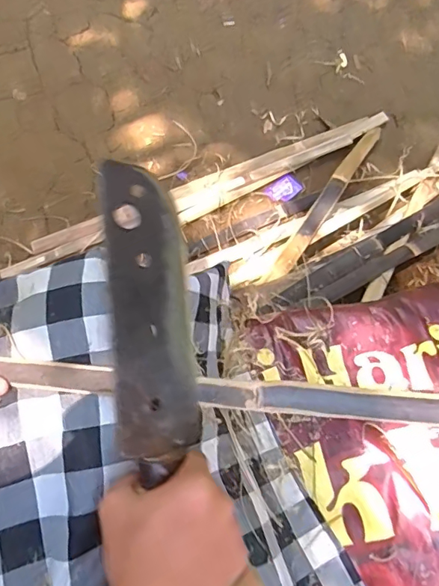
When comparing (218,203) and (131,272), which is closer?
(131,272)

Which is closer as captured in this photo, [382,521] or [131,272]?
[131,272]

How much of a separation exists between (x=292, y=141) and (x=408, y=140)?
0.294 meters

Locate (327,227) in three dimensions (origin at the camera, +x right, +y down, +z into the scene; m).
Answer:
(0.229, -0.141, 1.036)

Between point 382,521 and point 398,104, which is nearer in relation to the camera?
point 382,521

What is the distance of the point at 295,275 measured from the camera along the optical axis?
0.902 meters

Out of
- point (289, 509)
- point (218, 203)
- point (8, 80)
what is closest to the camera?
point (289, 509)

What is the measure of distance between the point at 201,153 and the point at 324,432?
84.6 cm

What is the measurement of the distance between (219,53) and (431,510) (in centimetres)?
124.0

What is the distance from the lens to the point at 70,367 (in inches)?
15.13

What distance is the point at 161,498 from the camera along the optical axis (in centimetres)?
32.8

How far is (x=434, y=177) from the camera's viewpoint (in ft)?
3.719

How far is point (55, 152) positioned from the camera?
1215 mm

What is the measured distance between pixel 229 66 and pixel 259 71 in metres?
0.087

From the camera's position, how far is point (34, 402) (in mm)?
381

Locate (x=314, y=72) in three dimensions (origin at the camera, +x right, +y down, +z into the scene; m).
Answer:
(0.262, -0.608, 1.307)

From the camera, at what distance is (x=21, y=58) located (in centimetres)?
132.3

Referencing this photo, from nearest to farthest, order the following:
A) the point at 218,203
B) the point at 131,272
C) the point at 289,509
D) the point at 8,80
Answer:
1. the point at 131,272
2. the point at 289,509
3. the point at 218,203
4. the point at 8,80

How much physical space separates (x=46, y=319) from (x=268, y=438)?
29.4cm

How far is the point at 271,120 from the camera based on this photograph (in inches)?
49.48

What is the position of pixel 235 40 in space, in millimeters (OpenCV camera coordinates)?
(45, -730, 1360)

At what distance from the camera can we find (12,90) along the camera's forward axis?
1301 millimetres

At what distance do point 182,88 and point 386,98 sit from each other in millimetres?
545
